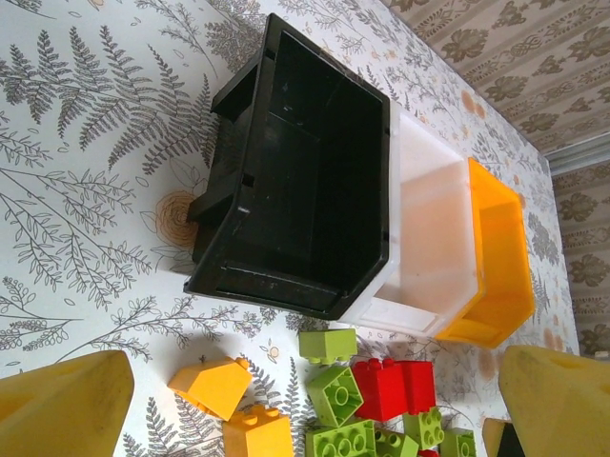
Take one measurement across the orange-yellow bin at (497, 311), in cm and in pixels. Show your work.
Physical span ≈ 18.4 cm
Opposite edges: (481, 346), (510, 190)
Span in pixels = √((510 − 481)² + (346 − 190)²) = 159 px
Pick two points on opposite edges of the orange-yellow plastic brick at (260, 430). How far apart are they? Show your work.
Physical span ≈ 4.2 cm
Opposite edges: (223, 430), (290, 430)
Span in pixels = 290 − 223 = 67 px
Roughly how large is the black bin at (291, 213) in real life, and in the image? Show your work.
Physical span ≈ 18.1 cm
Opposite edges: (274, 306), (323, 52)
Span in pixels = √((323 − 274)² + (306 − 52)²) = 259 px
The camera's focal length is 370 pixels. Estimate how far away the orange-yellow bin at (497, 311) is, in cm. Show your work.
Depth = focal length × physical span / span in pixels = 370 × 18.4 / 159 = 42.8 cm
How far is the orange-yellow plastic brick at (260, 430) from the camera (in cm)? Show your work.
Depth = focal length × physical span / span in pixels = 370 × 4.2 / 67 = 23.2 cm
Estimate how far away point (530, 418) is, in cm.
8.2
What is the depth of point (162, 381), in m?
0.222
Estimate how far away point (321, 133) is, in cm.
34.5
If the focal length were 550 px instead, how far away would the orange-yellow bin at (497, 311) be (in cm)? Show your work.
Depth = focal length × physical span / span in pixels = 550 × 18.4 / 159 = 63.6 cm
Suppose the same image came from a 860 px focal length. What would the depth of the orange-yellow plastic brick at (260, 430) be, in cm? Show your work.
Depth = focal length × physical span / span in pixels = 860 × 4.2 / 67 = 53.9 cm
